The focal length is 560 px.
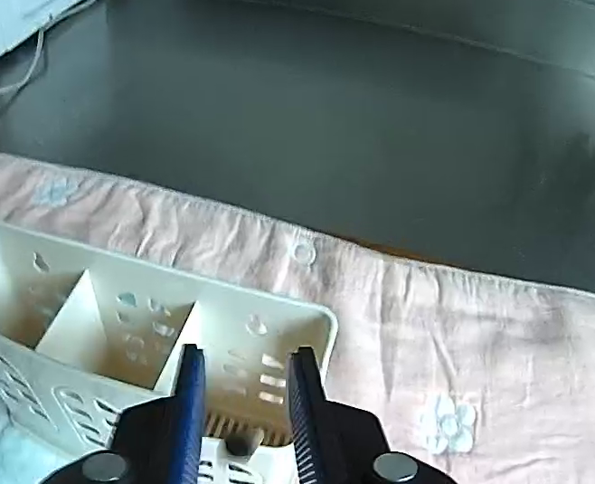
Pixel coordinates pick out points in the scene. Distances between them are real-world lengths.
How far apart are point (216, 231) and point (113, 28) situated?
490mm

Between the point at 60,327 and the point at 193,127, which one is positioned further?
the point at 193,127

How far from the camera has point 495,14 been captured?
80.3cm

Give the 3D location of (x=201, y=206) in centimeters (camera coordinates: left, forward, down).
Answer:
(8.6, 49.3, -3.1)

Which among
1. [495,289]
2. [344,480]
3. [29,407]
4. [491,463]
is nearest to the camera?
[344,480]

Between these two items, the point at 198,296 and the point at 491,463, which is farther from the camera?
the point at 491,463

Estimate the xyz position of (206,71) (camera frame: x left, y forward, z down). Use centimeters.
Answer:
(11.6, 69.3, -22.1)

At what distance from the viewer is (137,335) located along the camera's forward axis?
287mm

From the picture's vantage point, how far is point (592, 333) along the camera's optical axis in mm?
421

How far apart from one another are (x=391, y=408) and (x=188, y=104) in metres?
0.430

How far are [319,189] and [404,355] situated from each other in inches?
8.08

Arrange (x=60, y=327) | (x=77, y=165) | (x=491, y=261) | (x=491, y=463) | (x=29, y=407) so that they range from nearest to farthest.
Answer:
(x=60, y=327) < (x=29, y=407) < (x=491, y=463) < (x=491, y=261) < (x=77, y=165)

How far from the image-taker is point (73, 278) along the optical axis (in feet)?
0.910

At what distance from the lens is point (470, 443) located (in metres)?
0.355

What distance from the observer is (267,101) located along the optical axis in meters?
0.653

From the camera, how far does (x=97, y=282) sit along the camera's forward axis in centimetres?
27.5

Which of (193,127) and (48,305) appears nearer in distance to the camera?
(48,305)

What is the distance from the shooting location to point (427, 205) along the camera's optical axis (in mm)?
543

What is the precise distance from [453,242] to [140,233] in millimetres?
286

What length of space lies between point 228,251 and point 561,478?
0.317 meters

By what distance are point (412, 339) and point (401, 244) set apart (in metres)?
0.116

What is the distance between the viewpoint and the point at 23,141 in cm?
56.0

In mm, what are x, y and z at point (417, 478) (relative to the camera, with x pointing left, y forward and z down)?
(-19, 77, 35)
